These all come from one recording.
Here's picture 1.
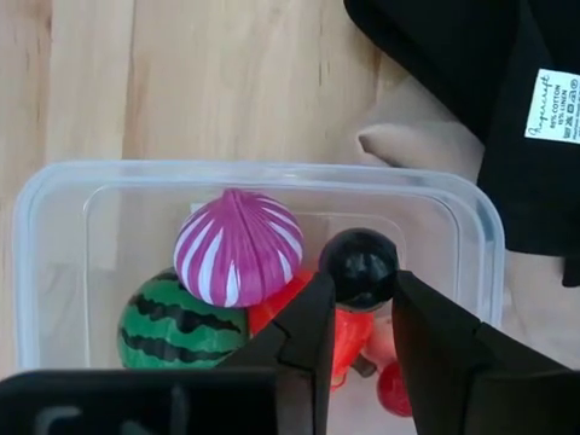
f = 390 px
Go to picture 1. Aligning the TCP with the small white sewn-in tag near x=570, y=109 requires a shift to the right.
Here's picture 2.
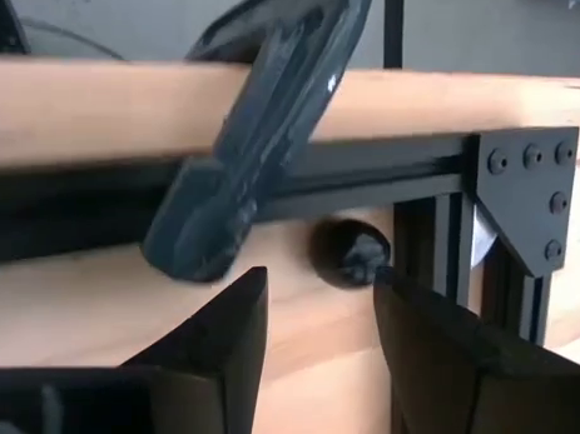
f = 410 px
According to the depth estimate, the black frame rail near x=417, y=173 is 14 centimetres from the camera.
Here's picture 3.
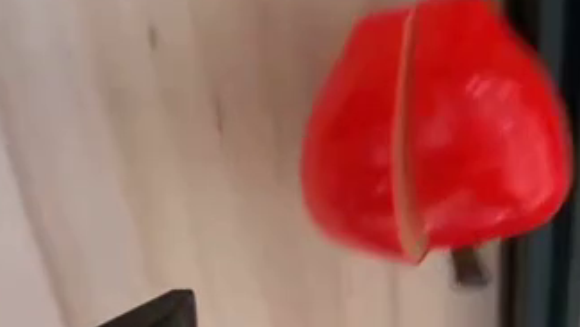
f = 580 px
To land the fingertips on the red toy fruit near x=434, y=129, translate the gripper 0 centimetres right, 3 centimetres up and 2 centimetres forward.
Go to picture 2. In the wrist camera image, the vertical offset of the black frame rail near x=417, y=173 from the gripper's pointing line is 2 centimetres up.
